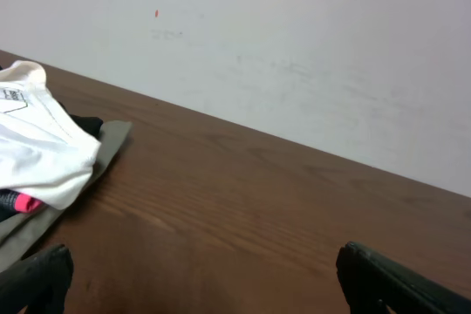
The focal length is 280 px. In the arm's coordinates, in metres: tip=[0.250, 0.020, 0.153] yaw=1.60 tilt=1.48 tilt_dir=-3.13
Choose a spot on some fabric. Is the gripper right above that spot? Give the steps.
Fabric: at (7, 142)
Going straight down, the gripper lands: below the picture
Gap right in the picture ≈ -0.150 m
Gap up in the picture ≈ 0.140 m
Picture right, in the arm's axes = (cos(yaw), sin(yaw)) = (cos(1.60), sin(1.60)) = (-0.029, 1.000)
Picture up, in the arm's axes = (-sin(yaw), cos(yaw)) = (-1.000, -0.029)
Move = gap right × picture right + gap up × picture up = -0.150 × (-0.029, 1.000) + 0.140 × (-1.000, -0.029) = (-0.136, -0.154) m
Target = tip + move = (0.250, 0.020) + (-0.136, -0.154) = (0.114, -0.134) m
Length of the move = √((-0.136)² + (-0.154)²) = 0.205 m
Lined up (within 0.02 m)? 0.205 ≥ 0.02, so no
